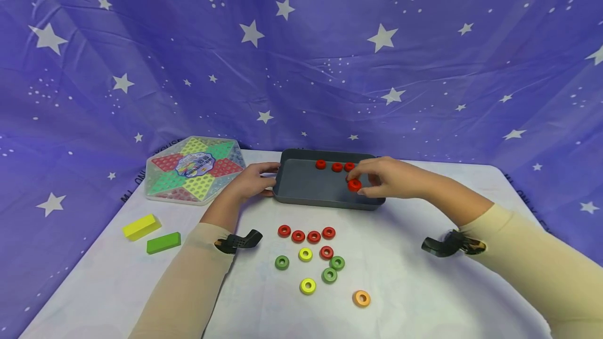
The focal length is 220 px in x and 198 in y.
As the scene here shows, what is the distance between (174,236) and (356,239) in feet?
1.279

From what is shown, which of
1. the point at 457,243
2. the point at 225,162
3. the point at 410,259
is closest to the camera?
the point at 457,243

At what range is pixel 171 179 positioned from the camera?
56.7 cm

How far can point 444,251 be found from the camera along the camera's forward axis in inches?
13.57

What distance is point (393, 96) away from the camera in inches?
18.35

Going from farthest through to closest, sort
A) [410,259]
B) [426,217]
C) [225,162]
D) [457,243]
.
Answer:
[225,162], [426,217], [410,259], [457,243]

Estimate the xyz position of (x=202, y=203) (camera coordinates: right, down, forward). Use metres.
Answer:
(-0.237, 0.091, 0.520)

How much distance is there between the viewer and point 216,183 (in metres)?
0.563

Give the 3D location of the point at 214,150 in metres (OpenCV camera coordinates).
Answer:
(-0.265, -0.065, 0.660)

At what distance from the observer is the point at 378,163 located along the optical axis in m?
0.380

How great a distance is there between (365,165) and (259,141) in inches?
13.95

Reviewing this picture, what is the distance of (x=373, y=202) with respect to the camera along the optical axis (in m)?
0.535

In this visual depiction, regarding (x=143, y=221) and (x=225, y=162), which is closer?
(x=143, y=221)

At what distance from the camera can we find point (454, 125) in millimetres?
514

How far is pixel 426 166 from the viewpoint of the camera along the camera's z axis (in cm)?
64.0

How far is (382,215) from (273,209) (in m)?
0.266

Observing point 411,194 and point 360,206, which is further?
point 360,206

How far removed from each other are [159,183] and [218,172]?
0.146 metres

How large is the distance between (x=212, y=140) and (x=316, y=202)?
397 mm

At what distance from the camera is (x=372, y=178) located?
439 millimetres

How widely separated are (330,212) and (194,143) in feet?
1.552

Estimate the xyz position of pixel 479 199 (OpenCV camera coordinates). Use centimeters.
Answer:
(26.8, 4.9, 32.2)

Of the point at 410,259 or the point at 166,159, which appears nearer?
the point at 410,259
